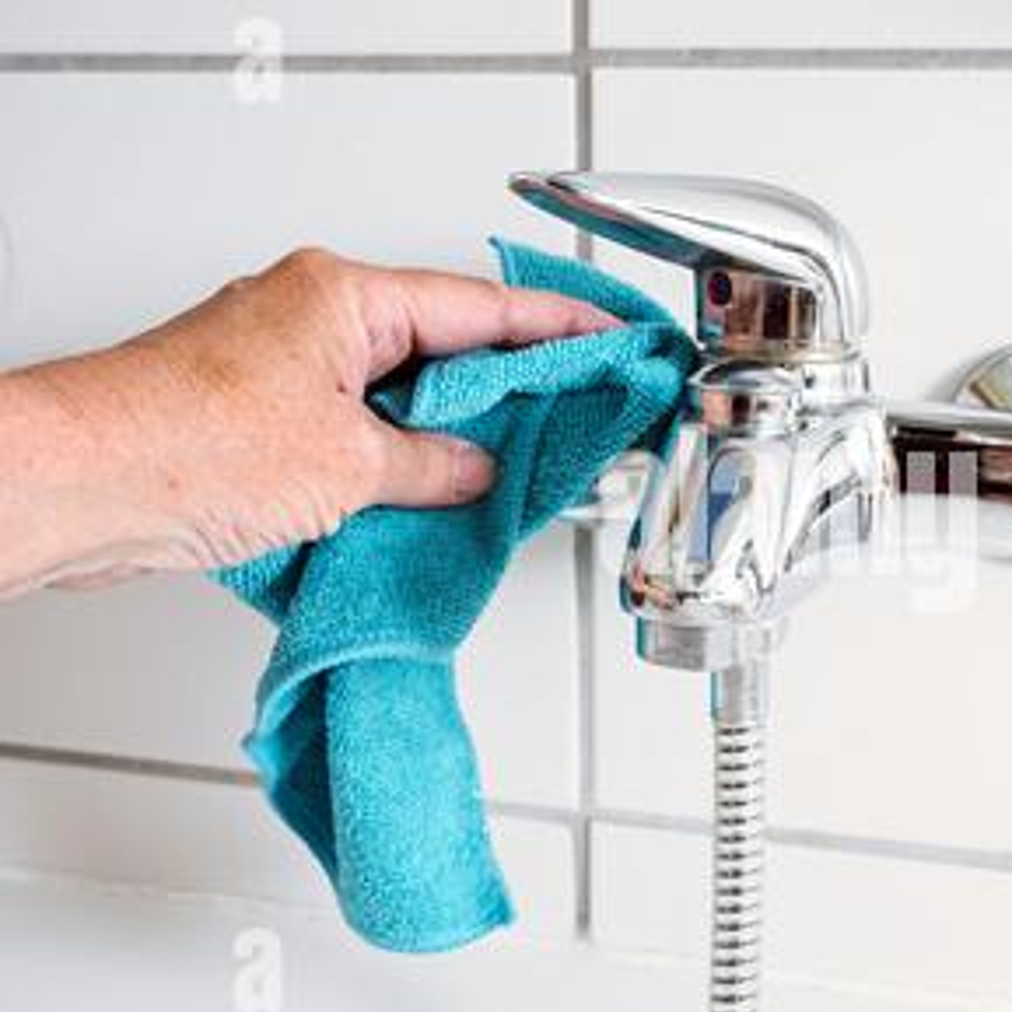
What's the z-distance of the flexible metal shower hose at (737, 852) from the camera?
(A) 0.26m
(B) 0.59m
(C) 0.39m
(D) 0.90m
(D)
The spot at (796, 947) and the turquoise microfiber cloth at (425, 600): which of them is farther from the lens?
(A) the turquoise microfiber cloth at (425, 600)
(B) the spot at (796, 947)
(B)
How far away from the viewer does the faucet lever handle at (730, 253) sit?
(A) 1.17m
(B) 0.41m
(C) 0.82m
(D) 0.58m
(C)
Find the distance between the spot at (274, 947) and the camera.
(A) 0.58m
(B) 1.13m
(B)
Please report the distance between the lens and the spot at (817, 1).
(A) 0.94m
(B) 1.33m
(A)
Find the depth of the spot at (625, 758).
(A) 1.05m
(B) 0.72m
(A)
